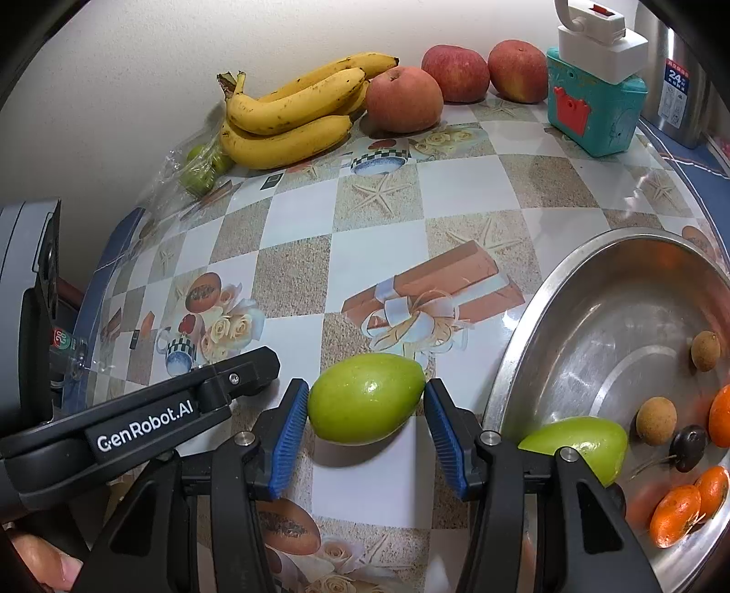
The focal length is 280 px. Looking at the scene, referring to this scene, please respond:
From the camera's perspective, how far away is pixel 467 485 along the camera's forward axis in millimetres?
61

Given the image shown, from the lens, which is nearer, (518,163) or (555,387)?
(555,387)

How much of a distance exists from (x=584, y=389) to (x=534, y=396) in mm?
35

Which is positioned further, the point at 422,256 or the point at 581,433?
the point at 422,256

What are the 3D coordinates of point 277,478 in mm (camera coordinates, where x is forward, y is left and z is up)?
(67, 24, -47)

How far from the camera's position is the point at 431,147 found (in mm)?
203

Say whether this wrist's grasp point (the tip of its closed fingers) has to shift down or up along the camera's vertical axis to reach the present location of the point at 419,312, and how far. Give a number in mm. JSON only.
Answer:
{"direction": "up", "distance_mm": 37}

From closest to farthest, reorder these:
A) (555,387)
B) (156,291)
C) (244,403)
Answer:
(555,387) < (244,403) < (156,291)

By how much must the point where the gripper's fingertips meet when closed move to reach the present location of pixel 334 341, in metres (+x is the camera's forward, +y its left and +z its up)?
(0.036, 0.018, 0.020)

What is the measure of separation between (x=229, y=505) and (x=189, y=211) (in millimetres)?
380

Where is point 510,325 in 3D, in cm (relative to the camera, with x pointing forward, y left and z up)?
(13.5, -7.8, -0.6)

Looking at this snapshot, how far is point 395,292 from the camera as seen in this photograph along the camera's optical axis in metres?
0.164

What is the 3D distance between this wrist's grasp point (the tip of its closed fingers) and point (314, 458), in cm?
5.5

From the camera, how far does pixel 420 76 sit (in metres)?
0.172

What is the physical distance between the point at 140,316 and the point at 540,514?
0.390 meters

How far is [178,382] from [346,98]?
0.273 metres

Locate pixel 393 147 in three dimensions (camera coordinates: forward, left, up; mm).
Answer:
(218, -27, 149)

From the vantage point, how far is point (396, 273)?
169 millimetres

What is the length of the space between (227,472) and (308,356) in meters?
0.109

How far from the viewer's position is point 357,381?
10.8 centimetres

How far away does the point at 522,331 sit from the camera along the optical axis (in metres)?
0.102

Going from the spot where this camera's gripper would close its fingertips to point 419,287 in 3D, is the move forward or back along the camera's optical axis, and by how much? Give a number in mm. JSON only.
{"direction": "forward", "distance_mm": 31}

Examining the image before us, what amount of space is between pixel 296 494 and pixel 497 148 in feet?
0.945

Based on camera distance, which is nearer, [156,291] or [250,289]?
[250,289]

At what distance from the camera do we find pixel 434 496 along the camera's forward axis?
0.377ft

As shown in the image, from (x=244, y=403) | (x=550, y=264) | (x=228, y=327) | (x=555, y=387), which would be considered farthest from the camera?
(x=228, y=327)

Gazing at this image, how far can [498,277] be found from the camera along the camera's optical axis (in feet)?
0.479
